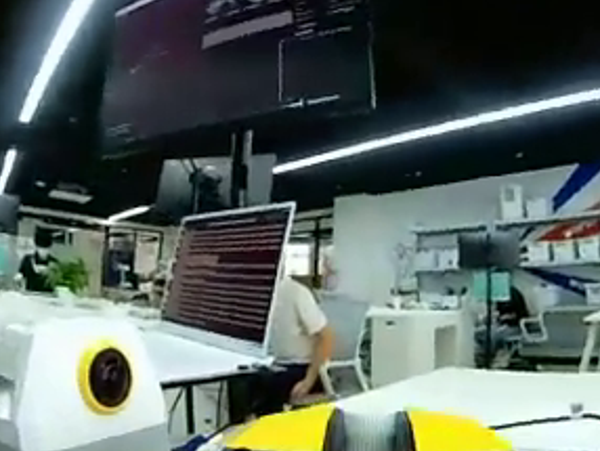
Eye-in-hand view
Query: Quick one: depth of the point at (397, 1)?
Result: 107.8 inches.
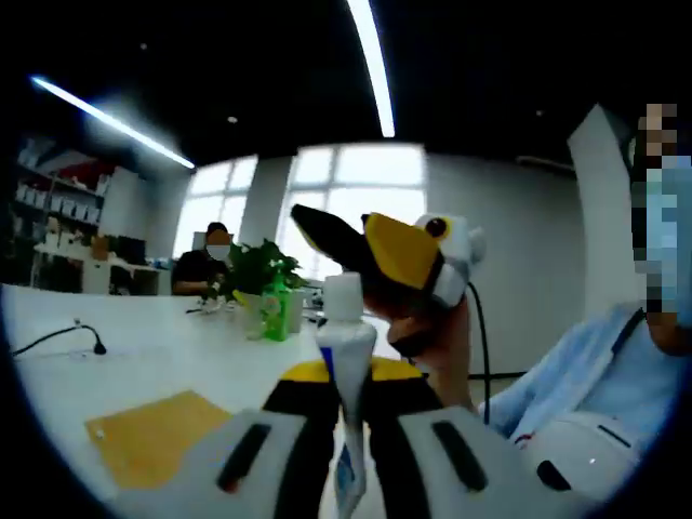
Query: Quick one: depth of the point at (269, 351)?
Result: 22.5 inches.
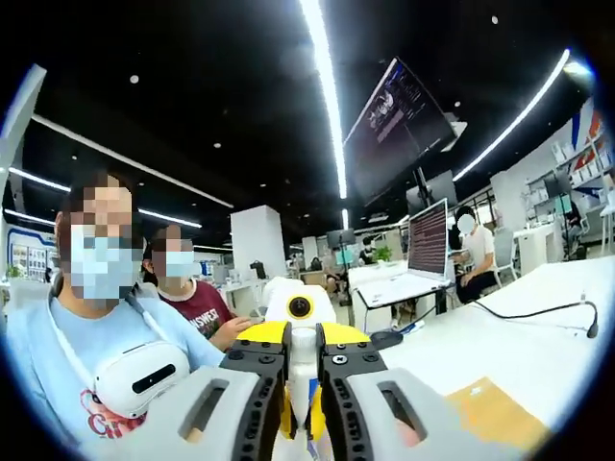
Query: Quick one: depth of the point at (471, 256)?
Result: 60.4 inches.
